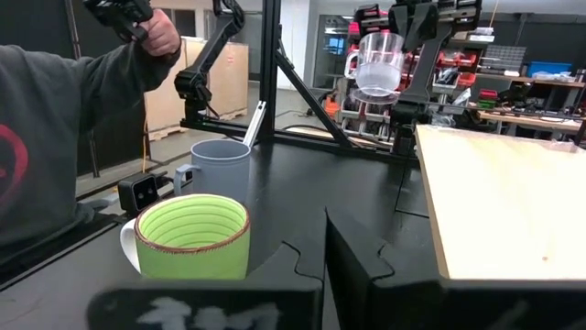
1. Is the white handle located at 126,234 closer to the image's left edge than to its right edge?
Yes.
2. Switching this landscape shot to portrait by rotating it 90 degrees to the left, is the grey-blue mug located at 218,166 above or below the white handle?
Above.
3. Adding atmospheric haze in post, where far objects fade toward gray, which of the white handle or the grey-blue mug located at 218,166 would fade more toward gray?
The grey-blue mug.
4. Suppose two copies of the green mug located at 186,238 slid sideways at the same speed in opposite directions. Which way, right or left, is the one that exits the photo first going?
Left.
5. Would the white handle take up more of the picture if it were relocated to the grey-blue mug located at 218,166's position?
No.
